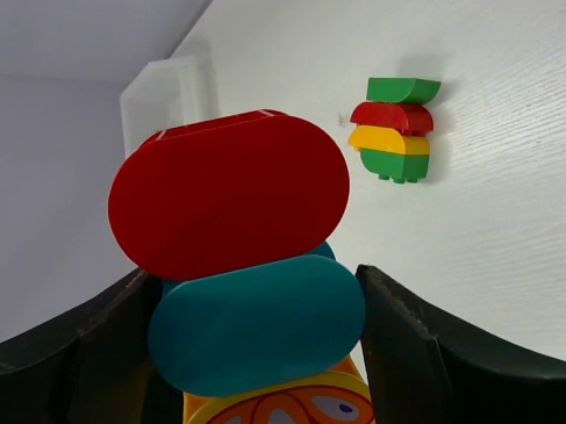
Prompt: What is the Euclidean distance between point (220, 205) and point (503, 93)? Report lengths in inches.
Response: The distance from point (220, 205) to point (503, 93) is 11.1 inches.

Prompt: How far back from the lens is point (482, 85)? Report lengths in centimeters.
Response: Point (482, 85) lies at roughly 33.6 centimeters from the camera.

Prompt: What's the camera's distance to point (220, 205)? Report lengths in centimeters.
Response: From the lens, point (220, 205) is about 11.6 centimeters away.

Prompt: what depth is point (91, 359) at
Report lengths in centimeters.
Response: From where the picture was taken, point (91, 359) is about 8.7 centimeters away.

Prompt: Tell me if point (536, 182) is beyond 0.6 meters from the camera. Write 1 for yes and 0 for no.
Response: 0

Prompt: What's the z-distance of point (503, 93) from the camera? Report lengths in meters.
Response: Relative to the camera, point (503, 93) sits at a depth of 0.325 meters.

